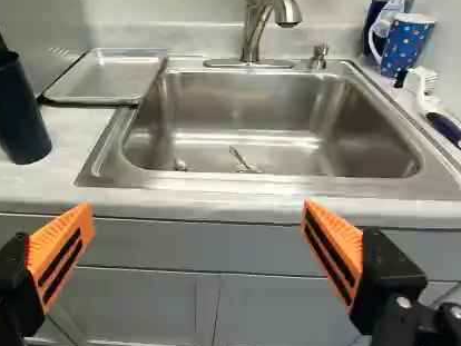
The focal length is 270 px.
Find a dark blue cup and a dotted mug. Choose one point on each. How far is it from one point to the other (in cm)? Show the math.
Dark blue cup: pixel (6, 106), depth ≈ 39.2 cm
Dotted mug: pixel (404, 41), depth ≈ 64.6 cm
Offset in the image plane ≈ 81.8 cm
Depth offset = 64.6 - 39.2 = 25.4 cm
Straight-line distance = √(offset in the image plane² + depth offset²) = √(81.8² + 25.4²) = 85.7 cm
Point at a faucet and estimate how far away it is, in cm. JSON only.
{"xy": [255, 20], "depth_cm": 67.0}
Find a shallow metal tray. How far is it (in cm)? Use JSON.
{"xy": [107, 78], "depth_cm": 72.2}
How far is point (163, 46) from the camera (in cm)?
84.8
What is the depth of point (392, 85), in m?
0.677
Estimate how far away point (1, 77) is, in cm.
36.6
